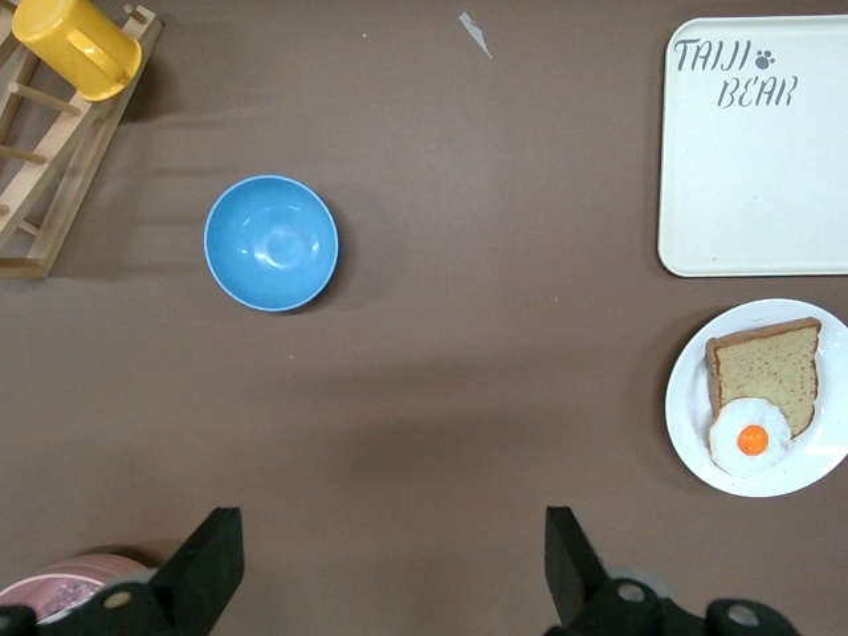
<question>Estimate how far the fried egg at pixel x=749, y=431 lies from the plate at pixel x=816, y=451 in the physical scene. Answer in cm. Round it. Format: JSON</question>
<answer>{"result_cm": 9}</answer>
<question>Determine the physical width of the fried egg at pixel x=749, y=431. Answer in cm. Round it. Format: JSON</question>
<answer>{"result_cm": 8}</answer>
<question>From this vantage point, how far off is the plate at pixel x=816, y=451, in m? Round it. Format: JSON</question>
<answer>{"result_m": 0.56}</answer>
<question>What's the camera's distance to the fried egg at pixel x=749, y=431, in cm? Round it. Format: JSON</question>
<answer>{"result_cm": 55}</answer>
